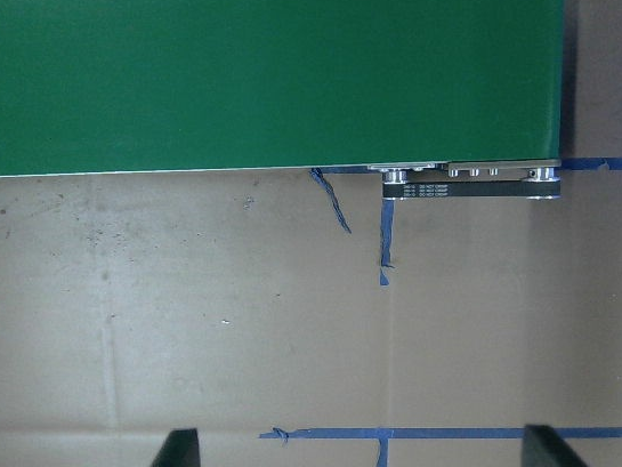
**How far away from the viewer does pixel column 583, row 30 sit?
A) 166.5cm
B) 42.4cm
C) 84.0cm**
B)

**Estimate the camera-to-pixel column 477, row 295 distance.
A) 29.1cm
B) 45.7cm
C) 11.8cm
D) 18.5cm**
B)

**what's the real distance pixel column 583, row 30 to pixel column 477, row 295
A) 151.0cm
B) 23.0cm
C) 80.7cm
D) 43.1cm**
B)

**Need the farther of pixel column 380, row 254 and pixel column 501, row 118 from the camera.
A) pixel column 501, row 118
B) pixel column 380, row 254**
B)

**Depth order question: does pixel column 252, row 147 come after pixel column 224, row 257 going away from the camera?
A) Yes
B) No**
B)

